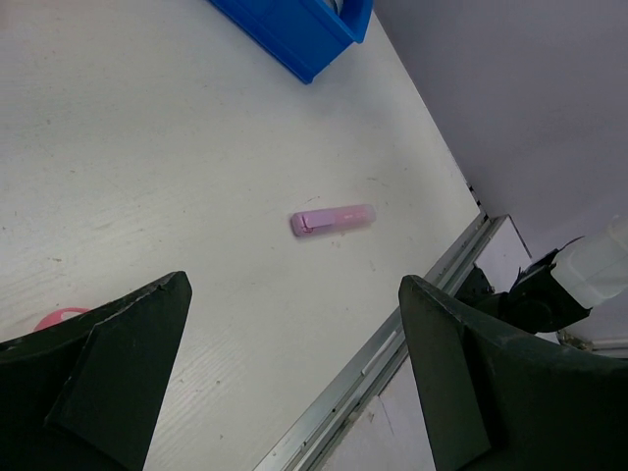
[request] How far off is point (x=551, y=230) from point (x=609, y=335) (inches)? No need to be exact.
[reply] 9 in
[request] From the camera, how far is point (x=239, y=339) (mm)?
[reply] Its depth is about 310 mm.
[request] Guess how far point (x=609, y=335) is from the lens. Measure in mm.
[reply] That's 684 mm.
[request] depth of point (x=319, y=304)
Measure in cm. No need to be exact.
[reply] That's 37 cm.
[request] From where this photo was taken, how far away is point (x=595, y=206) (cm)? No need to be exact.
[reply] 62 cm or so.
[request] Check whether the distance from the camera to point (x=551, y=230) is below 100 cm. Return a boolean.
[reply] true
